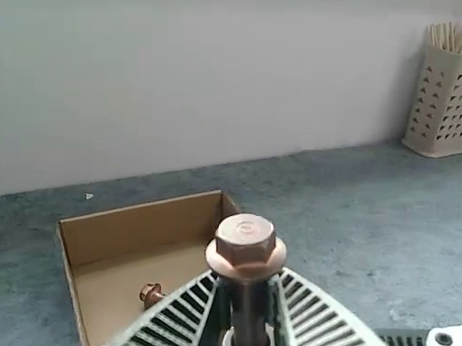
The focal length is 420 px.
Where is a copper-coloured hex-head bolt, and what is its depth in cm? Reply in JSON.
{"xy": [150, 293], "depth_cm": 33.5}
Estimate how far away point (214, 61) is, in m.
0.489
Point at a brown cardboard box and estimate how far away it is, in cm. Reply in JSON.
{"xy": [119, 250], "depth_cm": 39.1}
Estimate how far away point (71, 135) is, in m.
0.466
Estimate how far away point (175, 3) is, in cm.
43.5
